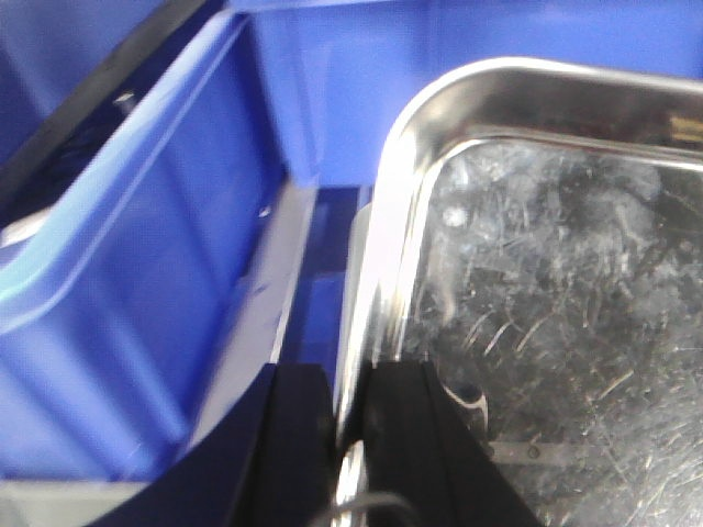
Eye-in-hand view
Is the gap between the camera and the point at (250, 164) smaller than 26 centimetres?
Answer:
nope
